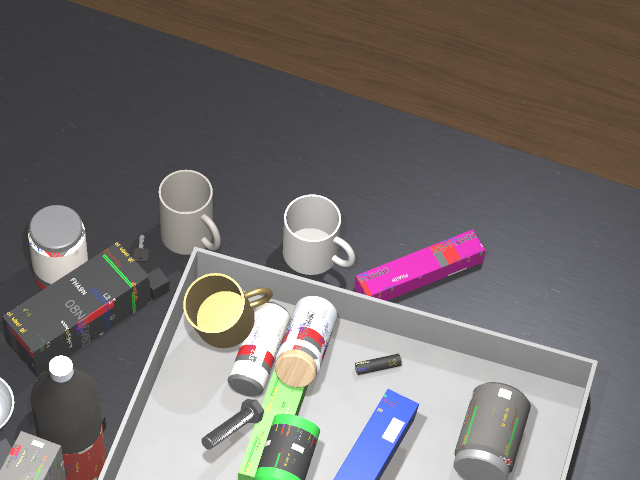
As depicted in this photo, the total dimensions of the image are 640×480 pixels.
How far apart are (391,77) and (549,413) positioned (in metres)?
1.249

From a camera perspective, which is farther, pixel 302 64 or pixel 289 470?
pixel 302 64

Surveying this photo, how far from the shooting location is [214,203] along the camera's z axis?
313.7 centimetres

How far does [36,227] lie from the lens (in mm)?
2949

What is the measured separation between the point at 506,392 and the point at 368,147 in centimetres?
51.6

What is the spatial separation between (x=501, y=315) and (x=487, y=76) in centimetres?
110.7

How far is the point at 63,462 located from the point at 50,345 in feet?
0.774

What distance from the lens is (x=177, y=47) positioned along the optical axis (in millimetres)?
3298

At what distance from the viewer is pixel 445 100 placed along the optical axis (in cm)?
403.0

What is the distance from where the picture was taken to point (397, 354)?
117.40 inches

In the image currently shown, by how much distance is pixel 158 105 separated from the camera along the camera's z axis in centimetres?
323.4

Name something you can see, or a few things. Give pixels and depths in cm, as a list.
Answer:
- key (141, 252): 308.1 cm
- battery (378, 364): 297.1 cm

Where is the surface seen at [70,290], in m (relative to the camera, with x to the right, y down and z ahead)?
(-0.355, 0.072, 2.959)

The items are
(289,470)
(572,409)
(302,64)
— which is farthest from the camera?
(302,64)

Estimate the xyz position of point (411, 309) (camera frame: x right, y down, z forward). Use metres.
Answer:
(0.130, 0.099, 2.959)

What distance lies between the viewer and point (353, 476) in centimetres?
277.2

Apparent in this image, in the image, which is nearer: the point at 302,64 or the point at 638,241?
the point at 638,241

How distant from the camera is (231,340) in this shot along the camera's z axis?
2922 millimetres
